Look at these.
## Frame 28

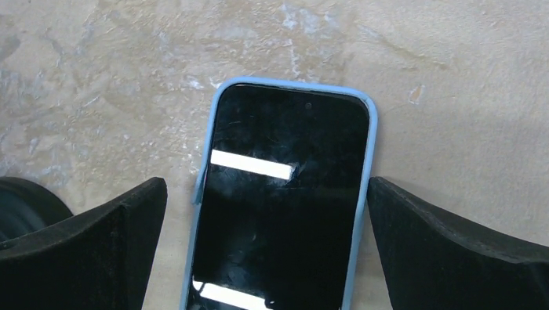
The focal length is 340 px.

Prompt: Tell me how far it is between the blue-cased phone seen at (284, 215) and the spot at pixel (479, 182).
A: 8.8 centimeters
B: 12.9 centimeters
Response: A

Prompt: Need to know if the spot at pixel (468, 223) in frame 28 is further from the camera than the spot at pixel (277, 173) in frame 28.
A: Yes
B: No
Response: B

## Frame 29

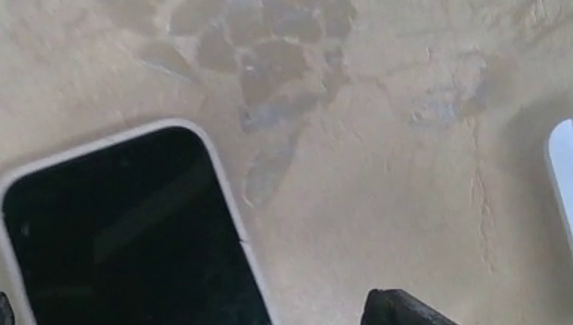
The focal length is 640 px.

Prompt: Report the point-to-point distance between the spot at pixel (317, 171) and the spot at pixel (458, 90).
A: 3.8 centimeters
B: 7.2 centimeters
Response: B

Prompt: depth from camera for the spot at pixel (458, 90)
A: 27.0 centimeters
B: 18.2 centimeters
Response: A

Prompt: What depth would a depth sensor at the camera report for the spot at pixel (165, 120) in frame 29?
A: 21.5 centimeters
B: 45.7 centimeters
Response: A

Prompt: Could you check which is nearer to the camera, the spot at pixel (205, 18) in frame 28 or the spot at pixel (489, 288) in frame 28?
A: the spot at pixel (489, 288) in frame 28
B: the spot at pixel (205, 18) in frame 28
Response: A

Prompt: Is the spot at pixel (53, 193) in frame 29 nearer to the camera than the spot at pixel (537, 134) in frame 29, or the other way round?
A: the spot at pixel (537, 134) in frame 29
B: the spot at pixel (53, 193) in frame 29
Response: B

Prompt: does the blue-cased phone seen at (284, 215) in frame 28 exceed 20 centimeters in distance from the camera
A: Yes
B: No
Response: B

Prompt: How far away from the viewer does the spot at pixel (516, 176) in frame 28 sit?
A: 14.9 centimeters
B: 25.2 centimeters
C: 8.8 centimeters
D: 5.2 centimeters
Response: A

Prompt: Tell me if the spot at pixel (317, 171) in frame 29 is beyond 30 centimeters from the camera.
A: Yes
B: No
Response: B

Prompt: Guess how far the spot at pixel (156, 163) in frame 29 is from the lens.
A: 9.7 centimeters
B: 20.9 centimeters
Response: B

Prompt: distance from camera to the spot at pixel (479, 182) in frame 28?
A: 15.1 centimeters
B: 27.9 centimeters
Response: A

